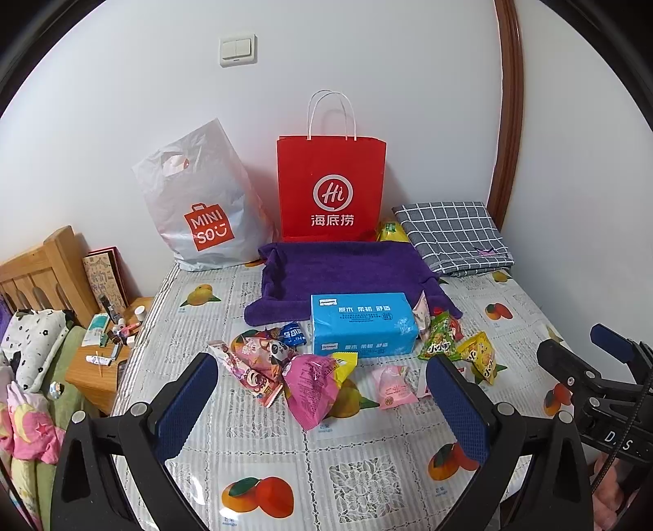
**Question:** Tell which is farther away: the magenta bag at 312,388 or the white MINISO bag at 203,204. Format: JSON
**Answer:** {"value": "white MINISO bag"}

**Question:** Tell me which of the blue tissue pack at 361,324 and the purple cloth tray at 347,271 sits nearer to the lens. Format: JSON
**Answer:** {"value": "blue tissue pack"}

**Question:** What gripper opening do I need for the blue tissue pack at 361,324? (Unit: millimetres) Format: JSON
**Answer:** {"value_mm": 100}

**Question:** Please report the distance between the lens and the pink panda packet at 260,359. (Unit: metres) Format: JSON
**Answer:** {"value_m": 0.313}

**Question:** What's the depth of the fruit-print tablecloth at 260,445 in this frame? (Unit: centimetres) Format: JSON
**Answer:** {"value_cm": 25.3}

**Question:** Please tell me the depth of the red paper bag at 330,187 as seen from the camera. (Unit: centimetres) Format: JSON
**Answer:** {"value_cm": 50.0}

